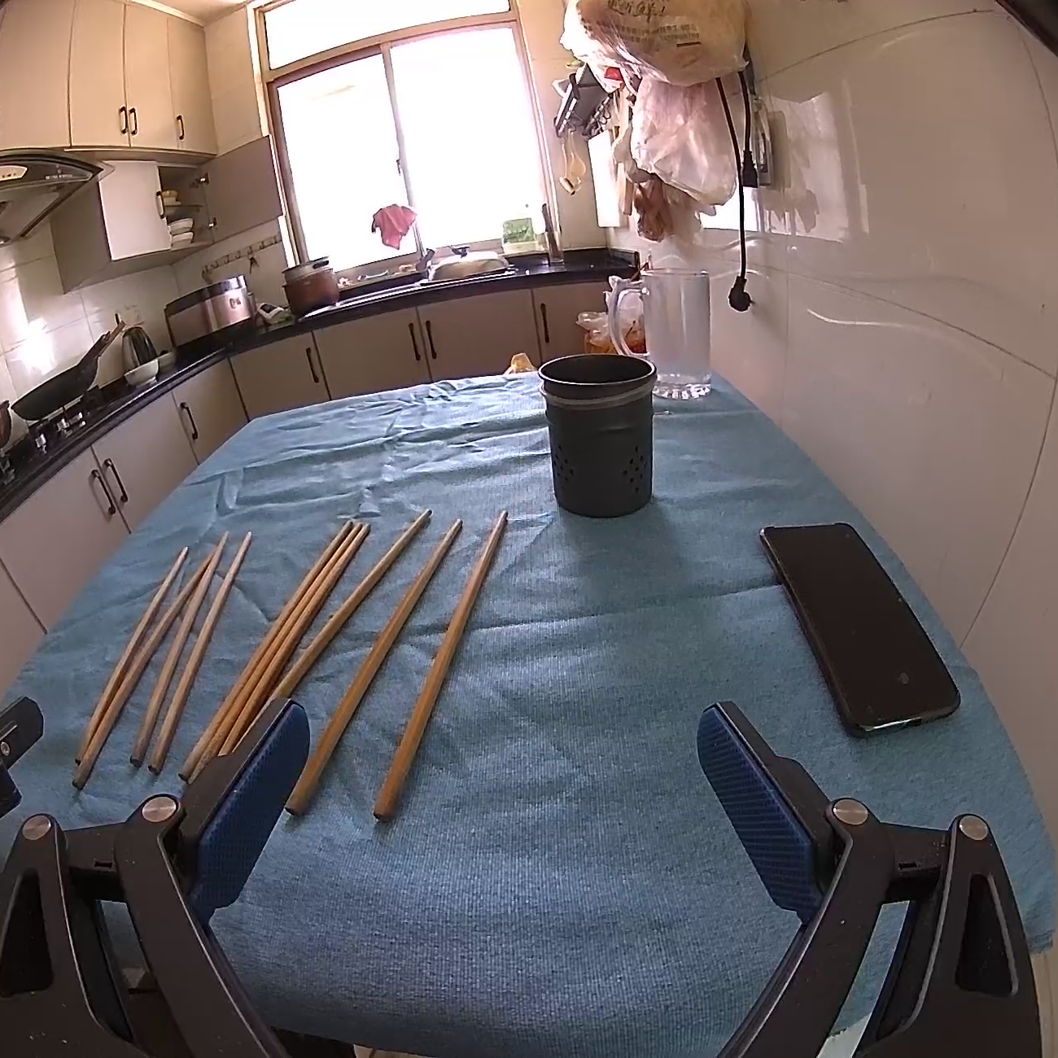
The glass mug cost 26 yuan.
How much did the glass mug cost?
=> 26 yuan
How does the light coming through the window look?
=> It is very bright, so the view through the window is washed out to white.
What's the camera depth reading for the chopsticks at pixel (316, 643)?
=> roughly 27 cm
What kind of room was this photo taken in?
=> A kitchen
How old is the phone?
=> I can't tell from the photo.
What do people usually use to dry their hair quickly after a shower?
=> A hair dryer
Is the holder at pixel (601, 443)'s width under 3 cm? Yes or no?
=> no
